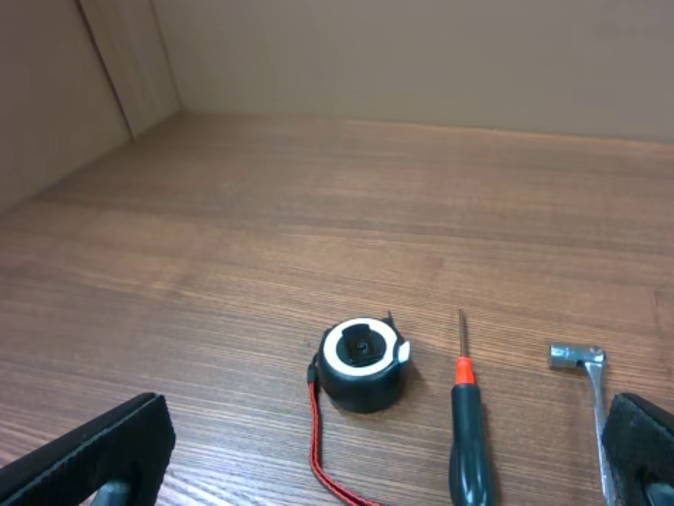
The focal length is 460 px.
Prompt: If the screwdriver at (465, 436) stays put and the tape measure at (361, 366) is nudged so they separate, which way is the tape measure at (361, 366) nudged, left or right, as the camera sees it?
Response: Left.

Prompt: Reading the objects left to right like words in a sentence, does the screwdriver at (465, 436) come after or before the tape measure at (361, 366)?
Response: After.

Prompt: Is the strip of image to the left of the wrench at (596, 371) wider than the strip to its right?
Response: Yes.

